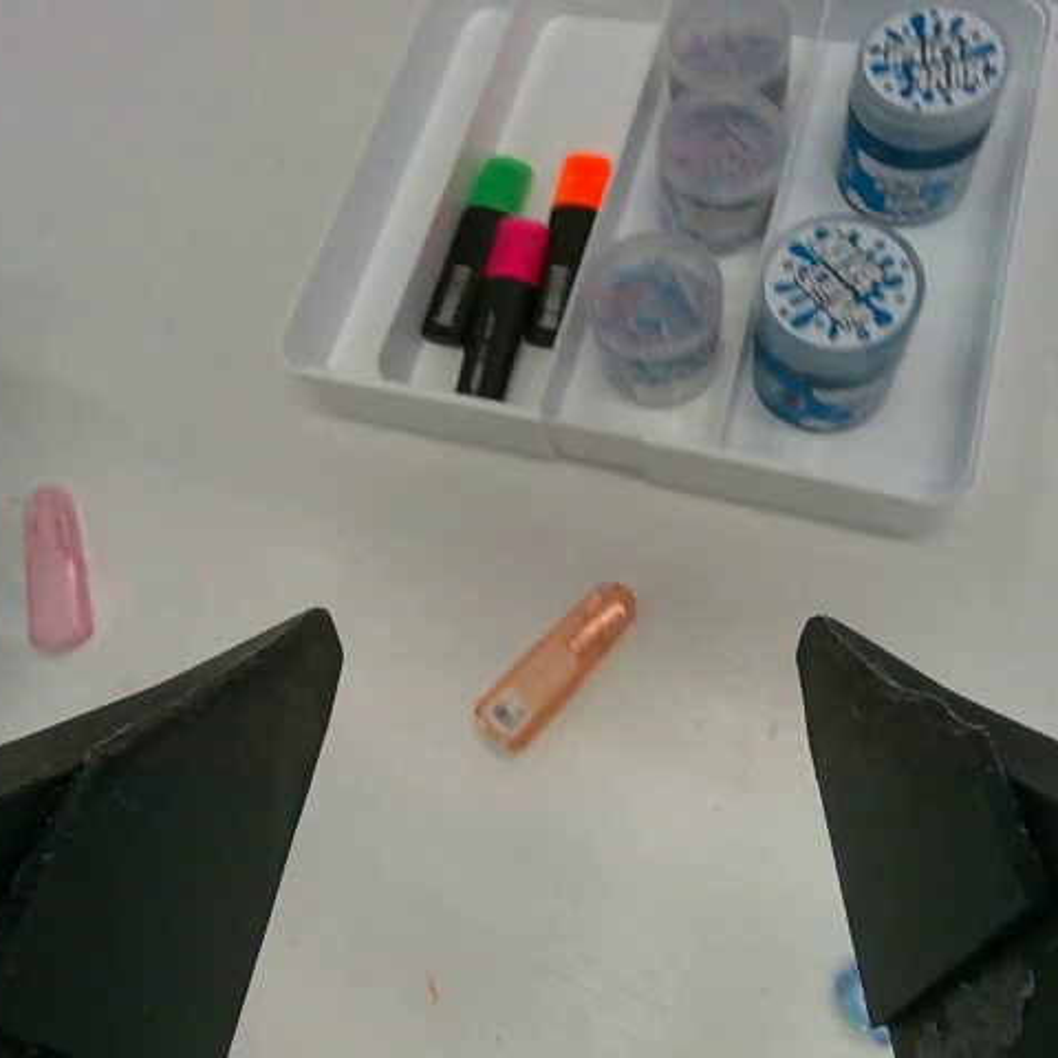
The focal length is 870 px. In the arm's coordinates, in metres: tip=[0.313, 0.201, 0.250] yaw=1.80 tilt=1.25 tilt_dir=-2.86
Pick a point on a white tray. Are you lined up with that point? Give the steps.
White tray: at (541, 82)
Where the gripper would land if lowered vertically: (668, 771)
Offset right in the picture ≈ -0.062 m
Offset up in the picture ≈ 0.370 m
Picture right, in the arm's axes = (cos(yaw), sin(yaw)) = (cos(1.80), sin(1.80)) = (-0.227, 0.974)
Picture up, in the arm's axes = (-sin(yaw), cos(yaw)) = (-0.974, -0.227)
Move = offset right · picture right + offset up · picture up = -0.062 · (-0.227, 0.974) + 0.370 · (-0.974, -0.227) = (-0.346, -0.144) m
Target = tip + move = (0.313, 0.201) + (-0.346, -0.144) = (-0.033, 0.057) m
Length of the move = √((-0.346)² + (-0.144)²) = 0.375 m
Lined up (within 0.02 m)? 0.375 ≥ 0.02, so no
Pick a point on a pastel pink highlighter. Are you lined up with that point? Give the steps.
Pastel pink highlighter: at (56, 567)
Where the gripper would land if lowered vertically: (668, 771)
Offset right in the picture ≈ -0.293 m
Offset up in the picture ≈ 0.095 m
Picture right, in the arm's axes = (cos(yaw), sin(yaw)) = (cos(1.80), sin(1.80)) = (-0.227, 0.974)
Picture up, in the arm's axes = (-sin(yaw), cos(yaw)) = (-0.974, -0.227)
Move = offset right · picture right + offset up · picture up = -0.293 · (-0.227, 0.974) + 0.095 · (-0.974, -0.227) = (-0.026, -0.307) m
Target = tip + move = (0.313, 0.201) + (-0.026, -0.307) = (0.287, -0.106) m
Length of the move = √((-0.026)² + (-0.307)²) = 0.308 m
Lined up (within 0.02 m)? 0.308 ≥ 0.02, so no
